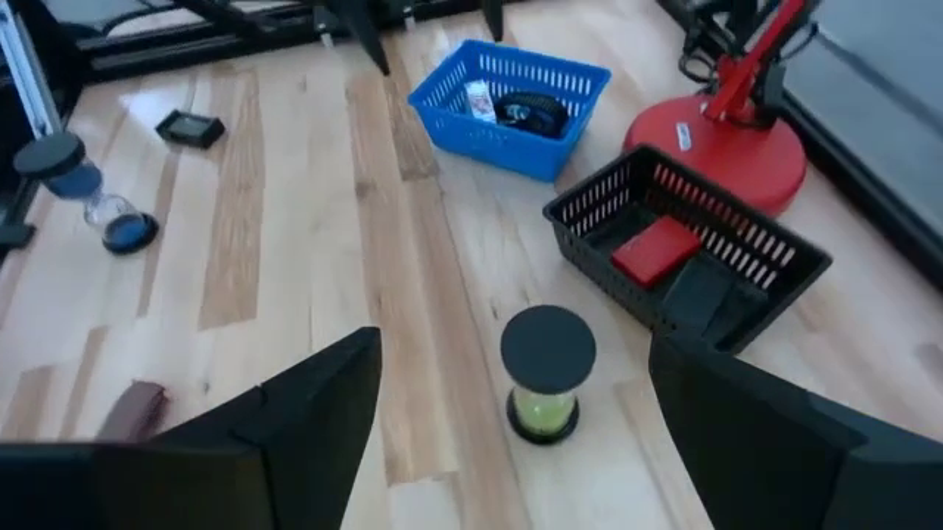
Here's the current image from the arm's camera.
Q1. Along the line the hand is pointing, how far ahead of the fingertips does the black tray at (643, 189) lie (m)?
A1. 0.295 m

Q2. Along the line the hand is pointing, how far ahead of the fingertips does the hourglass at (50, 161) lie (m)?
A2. 0.257 m

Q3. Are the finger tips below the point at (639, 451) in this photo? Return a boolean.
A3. false

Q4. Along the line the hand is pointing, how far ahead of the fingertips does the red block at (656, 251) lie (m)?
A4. 0.243 m

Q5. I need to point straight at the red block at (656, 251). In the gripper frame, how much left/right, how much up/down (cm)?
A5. right: 12.6 cm and down: 5.8 cm

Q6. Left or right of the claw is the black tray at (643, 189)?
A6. right

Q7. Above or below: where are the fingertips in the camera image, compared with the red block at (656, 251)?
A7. below

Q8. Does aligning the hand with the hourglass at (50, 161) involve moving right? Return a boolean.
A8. false

